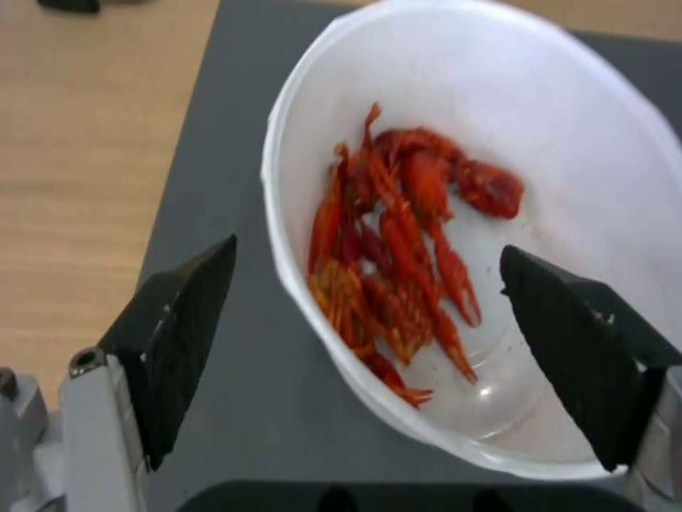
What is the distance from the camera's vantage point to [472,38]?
25.7cm

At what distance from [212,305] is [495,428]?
0.625ft

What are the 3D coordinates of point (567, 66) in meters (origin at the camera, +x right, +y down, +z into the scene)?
(0.161, -0.100, 0.241)

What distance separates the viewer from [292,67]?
0.359 m

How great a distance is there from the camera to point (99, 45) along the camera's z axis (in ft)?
1.178

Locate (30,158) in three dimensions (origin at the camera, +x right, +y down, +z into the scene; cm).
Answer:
(-26.8, -6.3, 29.5)

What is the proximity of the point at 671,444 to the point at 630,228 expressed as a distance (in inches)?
7.48

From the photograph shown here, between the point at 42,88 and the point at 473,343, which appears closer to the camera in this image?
the point at 473,343

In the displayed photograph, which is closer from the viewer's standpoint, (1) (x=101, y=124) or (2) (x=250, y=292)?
(2) (x=250, y=292)

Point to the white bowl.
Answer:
(604, 141)

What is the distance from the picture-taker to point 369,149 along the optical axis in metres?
0.269

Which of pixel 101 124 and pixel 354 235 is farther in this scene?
pixel 101 124

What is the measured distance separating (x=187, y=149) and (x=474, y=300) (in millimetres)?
260

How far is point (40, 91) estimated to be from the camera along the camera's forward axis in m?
0.327

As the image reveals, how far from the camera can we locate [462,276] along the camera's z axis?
0.249 meters

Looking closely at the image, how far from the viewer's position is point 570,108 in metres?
0.244

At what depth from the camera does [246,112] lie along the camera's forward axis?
0.330 meters

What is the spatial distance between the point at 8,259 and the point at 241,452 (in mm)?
211
